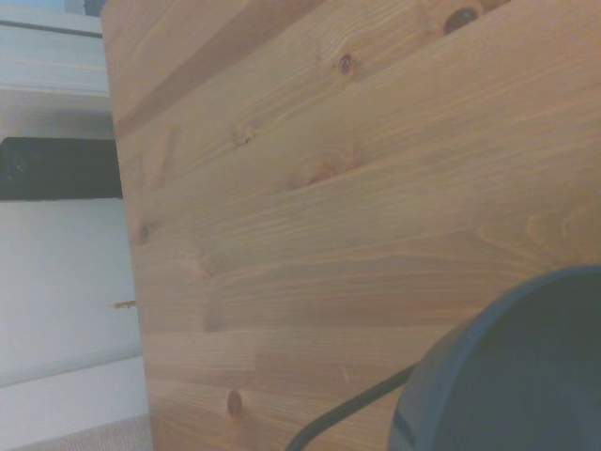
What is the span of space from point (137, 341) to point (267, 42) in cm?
195.6

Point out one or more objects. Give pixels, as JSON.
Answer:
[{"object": "bowl", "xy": [517, 375]}]

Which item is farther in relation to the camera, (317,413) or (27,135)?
(27,135)

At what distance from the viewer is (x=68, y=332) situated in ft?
6.68

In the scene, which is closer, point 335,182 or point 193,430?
point 335,182

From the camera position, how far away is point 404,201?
0.31 meters

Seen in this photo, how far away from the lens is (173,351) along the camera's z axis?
22.18 inches

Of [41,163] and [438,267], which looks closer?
[438,267]

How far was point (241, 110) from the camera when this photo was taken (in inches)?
17.16

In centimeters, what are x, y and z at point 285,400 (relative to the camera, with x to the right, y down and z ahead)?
(-1.0, 12.4, 41.5)

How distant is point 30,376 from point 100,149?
801 mm

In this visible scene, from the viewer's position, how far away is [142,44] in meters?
0.57

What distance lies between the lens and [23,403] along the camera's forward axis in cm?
191.7

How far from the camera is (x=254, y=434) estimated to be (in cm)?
45.2

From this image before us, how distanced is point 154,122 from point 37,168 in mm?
1333

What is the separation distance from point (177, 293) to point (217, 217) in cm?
11.1

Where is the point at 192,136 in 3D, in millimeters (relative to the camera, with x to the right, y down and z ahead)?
(-92, -80, 501)

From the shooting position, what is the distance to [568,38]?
23.7 centimetres
